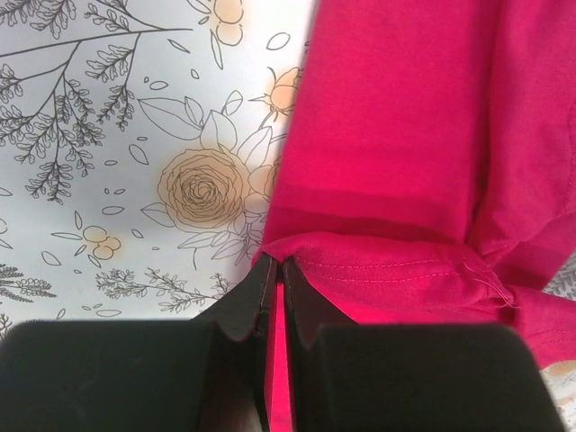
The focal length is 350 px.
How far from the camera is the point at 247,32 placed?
130 mm

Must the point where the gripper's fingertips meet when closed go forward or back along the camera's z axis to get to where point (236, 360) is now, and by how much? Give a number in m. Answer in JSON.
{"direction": "back", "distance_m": 0.104}

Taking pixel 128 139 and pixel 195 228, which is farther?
pixel 195 228

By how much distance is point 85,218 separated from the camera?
0.149 metres

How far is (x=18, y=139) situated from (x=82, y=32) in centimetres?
4.6

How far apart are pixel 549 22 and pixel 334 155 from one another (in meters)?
0.099

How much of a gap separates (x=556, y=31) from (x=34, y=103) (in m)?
0.204

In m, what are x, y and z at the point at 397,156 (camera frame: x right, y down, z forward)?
(0.054, -0.029, 0.162)

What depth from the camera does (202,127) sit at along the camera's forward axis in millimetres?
143

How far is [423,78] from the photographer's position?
14.9 cm

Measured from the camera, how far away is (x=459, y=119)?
16.0 cm

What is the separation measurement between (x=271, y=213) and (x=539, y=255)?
163 millimetres

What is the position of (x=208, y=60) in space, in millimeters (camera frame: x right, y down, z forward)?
(-27, -59, 132)

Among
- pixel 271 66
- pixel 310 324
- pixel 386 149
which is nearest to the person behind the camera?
pixel 310 324

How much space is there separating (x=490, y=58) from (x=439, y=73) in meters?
0.023

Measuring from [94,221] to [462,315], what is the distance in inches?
7.63

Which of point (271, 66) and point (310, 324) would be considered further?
point (271, 66)

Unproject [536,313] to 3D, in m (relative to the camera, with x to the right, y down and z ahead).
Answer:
(0.139, 0.051, 0.189)

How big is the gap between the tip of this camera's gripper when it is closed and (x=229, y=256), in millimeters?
36

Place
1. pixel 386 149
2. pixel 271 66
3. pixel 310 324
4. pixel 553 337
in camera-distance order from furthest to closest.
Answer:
pixel 553 337 → pixel 386 149 → pixel 271 66 → pixel 310 324

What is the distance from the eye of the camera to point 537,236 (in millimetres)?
195

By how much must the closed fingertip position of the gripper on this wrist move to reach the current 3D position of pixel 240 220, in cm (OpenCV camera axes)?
(-1.8, -1.7, 1.8)

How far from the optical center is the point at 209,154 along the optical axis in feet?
0.488

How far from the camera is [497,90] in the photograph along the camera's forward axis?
0.495 feet

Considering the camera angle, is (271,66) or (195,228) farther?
(195,228)

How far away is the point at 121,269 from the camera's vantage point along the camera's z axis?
0.164 meters

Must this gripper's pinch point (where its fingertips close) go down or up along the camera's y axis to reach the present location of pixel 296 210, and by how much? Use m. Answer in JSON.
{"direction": "up", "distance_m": 0.022}
